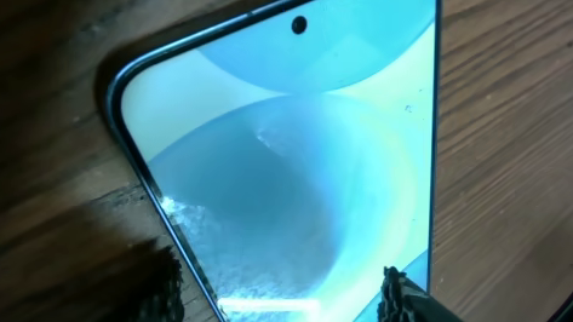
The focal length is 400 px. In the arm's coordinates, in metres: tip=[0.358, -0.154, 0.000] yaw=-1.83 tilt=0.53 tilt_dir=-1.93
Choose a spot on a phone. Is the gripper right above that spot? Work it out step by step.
Phone: pixel (270, 109)
Where the gripper would land: (261, 267)
Error right in the image ~ 0.003 m
Error up in the image ~ 0.043 m
Image right, in the arm's axes = (cos(yaw), sin(yaw)) = (cos(-1.83), sin(-1.83)) = (-0.256, -0.967)
Image up, in the arm's axes = (-sin(yaw), cos(yaw)) = (0.967, -0.256)
Move = error right * image right + error up * image up = 0.003 * (-0.256, -0.967) + 0.043 * (0.967, -0.256) = (0.041, -0.014) m
Target = tip + move = (0.358, -0.154) + (0.041, -0.014) = (0.399, -0.168) m
Distance to move = sqrt(0.041**2 + (-0.014)**2) = 0.043 m
Lined up (within 0.02 m)? 0.043 >= 0.02, so no
